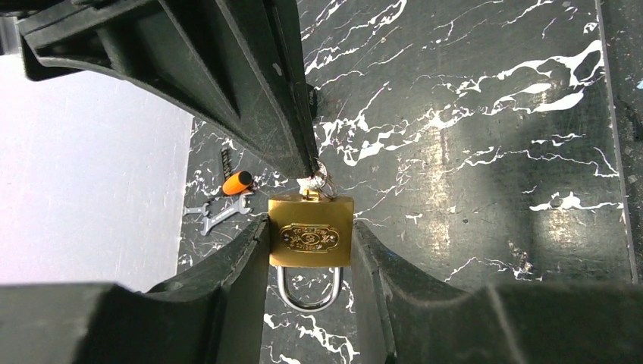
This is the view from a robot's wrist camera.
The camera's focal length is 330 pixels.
camera to the tiny silvery metal key near column 312, row 183 distance pls
Measure in metres. Number only.
0.138
Where along the depth axis is point column 524, row 119, counting from the camera? Measure in metres. Number only.
0.222
Determine whether the small brass padlock near column 311, row 231 or point column 399, row 142 is closer to the camera.
small brass padlock near column 311, row 231
Say which is more distant from the camera: point column 70, row 100 or point column 544, row 125.
point column 70, row 100
What depth does the camera see point column 217, row 76 at? Measure in metres. Number only.
0.120
What is the distance between point column 399, row 142 and the tiny silvery metal key near column 312, row 183, measured point to point? Measure in metres. Number only.
0.182
